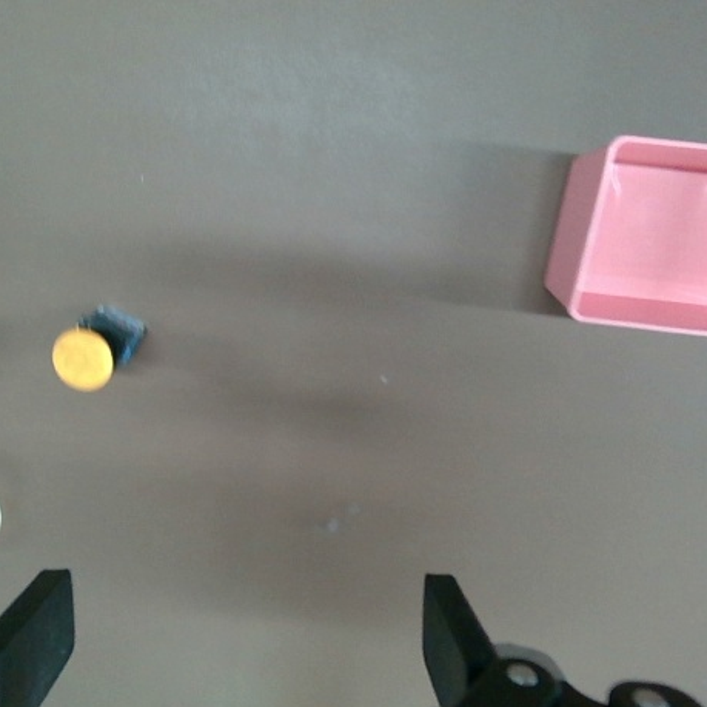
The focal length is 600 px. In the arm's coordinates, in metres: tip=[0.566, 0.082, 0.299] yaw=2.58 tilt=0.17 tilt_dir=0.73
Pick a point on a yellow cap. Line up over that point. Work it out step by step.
Yellow cap: at (82, 353)
Going straight down, the gripper lands at: (294, 340)
Error right in the image ~ -0.133 m
Error up in the image ~ 0.009 m, after correcting for the viewing angle (in raw pixels, the point is below the landing spot)
Image right, in the arm's axes = (cos(yaw), sin(yaw)) = (cos(2.58), sin(2.58)) = (-0.846, 0.533)
Image up, in the arm's axes = (-sin(yaw), cos(yaw)) = (-0.533, -0.846)
Move = error right * image right + error up * image up = -0.133 * (-0.846, 0.533) + 0.009 * (-0.533, -0.846) = (0.108, -0.079) m
Target = tip + move = (0.566, 0.082) + (0.108, -0.079) = (0.674, 0.003) m
Distance to move = sqrt(0.108**2 + (-0.079)**2) = 0.134 m
Lined up already (within 0.02 m)? 0.134 >= 0.02, so no
